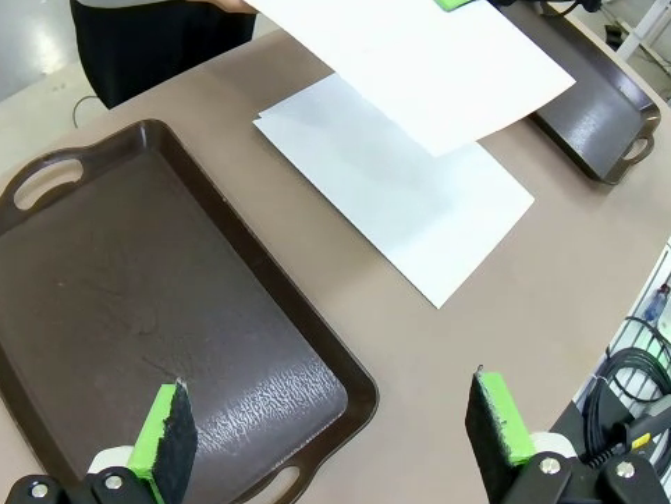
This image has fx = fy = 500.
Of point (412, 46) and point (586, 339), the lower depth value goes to point (412, 46).
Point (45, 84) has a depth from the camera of 153 centimeters.
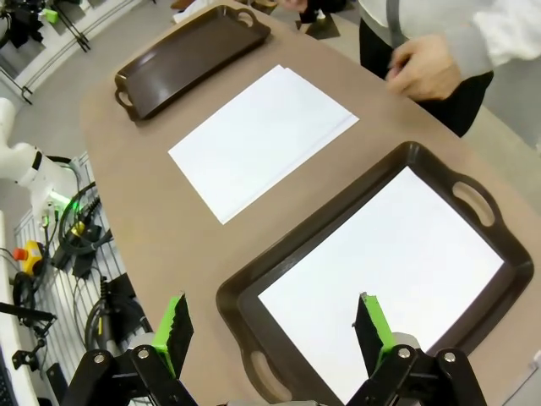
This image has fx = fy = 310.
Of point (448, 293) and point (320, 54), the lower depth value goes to point (448, 293).
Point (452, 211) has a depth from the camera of 39 centimeters.
